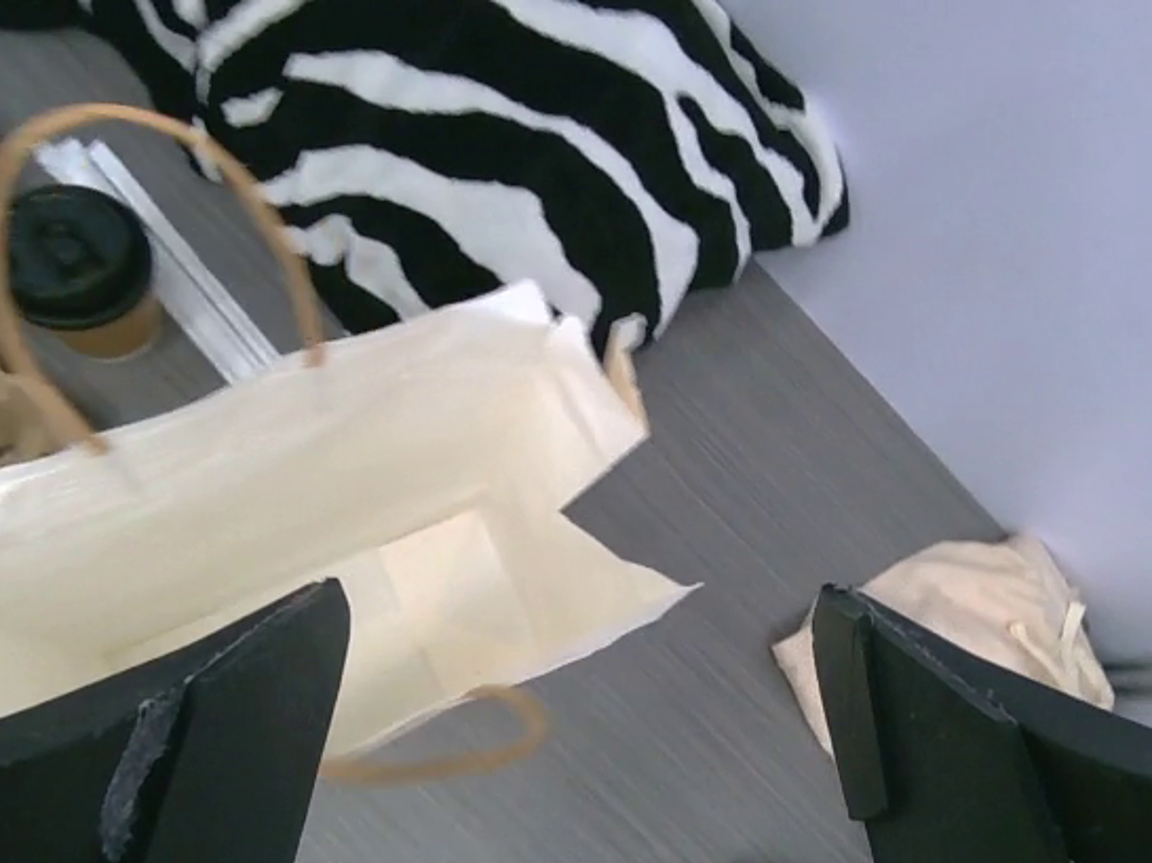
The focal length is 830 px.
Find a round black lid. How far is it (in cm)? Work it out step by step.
Position in the image: (81, 262)
Edges: (80, 186), (80, 328)
Apparent size = 328 - 186 = 142 px
True size ≈ 8.3 cm
Distance = focal length * true size / apparent size = 830 * 8.3 / 142 = 48.5 cm
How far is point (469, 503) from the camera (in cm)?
56.9
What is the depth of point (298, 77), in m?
0.49
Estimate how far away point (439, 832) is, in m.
0.55
